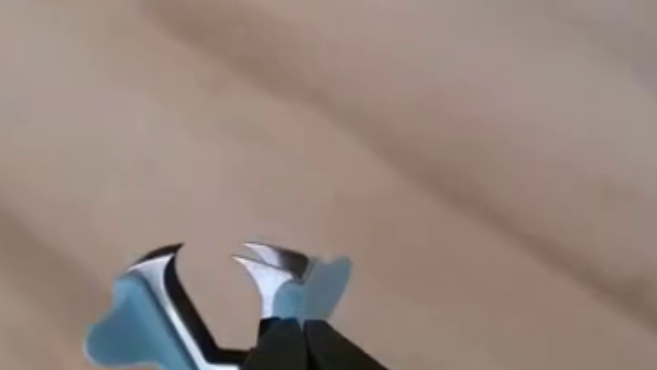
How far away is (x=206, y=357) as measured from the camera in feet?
0.42

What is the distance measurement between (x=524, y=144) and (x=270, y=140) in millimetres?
92

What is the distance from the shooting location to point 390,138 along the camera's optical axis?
0.756 ft

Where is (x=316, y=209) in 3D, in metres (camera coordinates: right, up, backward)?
(-0.005, -0.010, -0.236)

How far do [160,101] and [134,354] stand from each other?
0.14m

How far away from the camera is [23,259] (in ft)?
0.86

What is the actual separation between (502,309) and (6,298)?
8.62 inches

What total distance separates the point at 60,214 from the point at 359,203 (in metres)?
0.13

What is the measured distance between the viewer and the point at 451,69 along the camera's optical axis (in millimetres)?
226

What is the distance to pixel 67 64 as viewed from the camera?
25.5 centimetres

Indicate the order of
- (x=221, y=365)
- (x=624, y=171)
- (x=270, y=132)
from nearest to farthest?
(x=221, y=365) < (x=624, y=171) < (x=270, y=132)

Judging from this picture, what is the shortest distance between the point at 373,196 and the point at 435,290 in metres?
0.04

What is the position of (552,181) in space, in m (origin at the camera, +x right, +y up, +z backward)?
(0.076, 0.000, -0.221)

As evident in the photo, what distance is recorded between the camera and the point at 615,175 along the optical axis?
0.22m

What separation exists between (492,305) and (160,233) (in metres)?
0.14

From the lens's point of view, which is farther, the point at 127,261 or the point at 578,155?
the point at 127,261

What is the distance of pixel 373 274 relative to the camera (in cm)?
23.2

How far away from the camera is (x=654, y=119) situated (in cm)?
21.5

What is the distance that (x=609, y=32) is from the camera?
0.712 ft

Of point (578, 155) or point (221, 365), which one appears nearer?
point (221, 365)

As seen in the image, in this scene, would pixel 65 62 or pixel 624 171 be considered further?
pixel 65 62

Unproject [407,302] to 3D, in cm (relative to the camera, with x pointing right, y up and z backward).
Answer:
(2.9, -4.5, -23.0)

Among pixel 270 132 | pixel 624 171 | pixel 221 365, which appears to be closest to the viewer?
pixel 221 365
